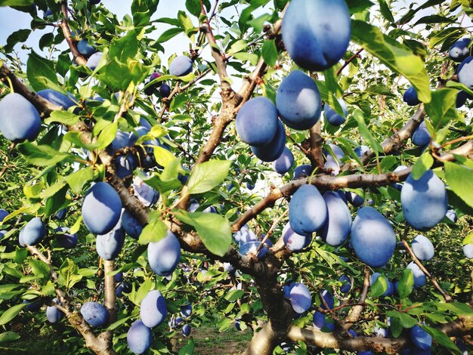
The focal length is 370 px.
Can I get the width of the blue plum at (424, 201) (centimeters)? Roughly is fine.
4 cm.
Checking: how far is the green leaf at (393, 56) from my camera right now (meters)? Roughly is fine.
0.22 m.
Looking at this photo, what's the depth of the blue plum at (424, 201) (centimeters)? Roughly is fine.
30 cm.
